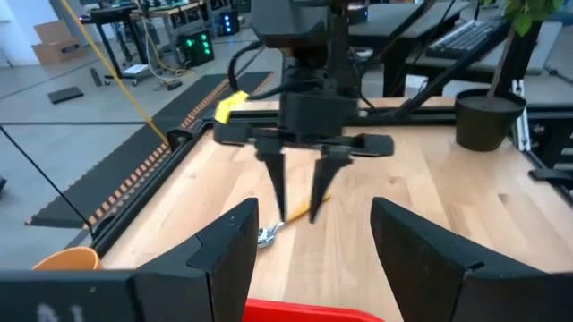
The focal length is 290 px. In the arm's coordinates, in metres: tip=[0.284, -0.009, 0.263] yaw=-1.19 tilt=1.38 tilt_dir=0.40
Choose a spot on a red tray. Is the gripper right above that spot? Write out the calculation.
Red tray: pixel (275, 309)
Where the gripper would land: below the image
Offset right in the image ≈ -0.048 m
Offset up in the image ≈ 0.124 m
Image right, in the arm's axes = (cos(yaw), sin(yaw)) = (cos(-1.19), sin(-1.19)) = (0.372, -0.928)
Image up, in the arm's axes = (-sin(yaw), cos(yaw)) = (0.928, 0.372)
Move = offset right × image right + offset up × image up = -0.048 × (0.372, -0.928) + 0.124 × (0.928, 0.372) = (0.097, 0.091) m
New position = tip + move = (0.284, -0.009) + (0.097, 0.091) = (0.381, 0.082) m
Distance to move = √(0.097² + 0.091²) = 0.133 m
Lined up (within 0.02 m)? 0.133 ≥ 0.02, so no
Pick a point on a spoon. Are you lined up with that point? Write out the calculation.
Spoon: pixel (267, 233)
Where the gripper would land: below the image
Offset right in the image ≈ -0.067 m
Offset up in the image ≈ 0.254 m
Image right, in the arm's axes = (cos(yaw), sin(yaw)) = (cos(-1.19), sin(-1.19)) = (0.372, -0.928)
Image up, in the arm's axes = (-sin(yaw), cos(yaw)) = (0.928, 0.372)
Move = offset right × image right + offset up × image up = -0.067 × (0.372, -0.928) + 0.254 × (0.928, 0.372) = (0.211, 0.157) m
New position = tip + move = (0.284, -0.009) + (0.211, 0.157) = (0.495, 0.148) m
Distance to move = √(0.211² + 0.157²) = 0.263 m
Lined up (within 0.02 m)? 0.263 ≥ 0.02, so no
